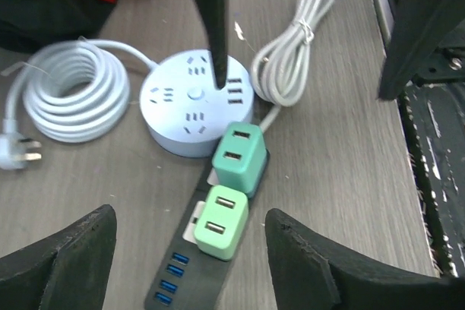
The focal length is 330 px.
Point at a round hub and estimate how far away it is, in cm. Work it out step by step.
Location: (195, 104)
Edge pixels: (152, 135), (239, 62)
Apparent span = √((239 - 152)² + (135 - 62)²) = 114 px
True span ≈ 11.1 cm
Distance = focal length · true span / apparent span = 330 · 11.1 / 114 = 32.1 cm
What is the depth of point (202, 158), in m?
0.314
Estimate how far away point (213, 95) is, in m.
0.308
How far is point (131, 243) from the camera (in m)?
0.289
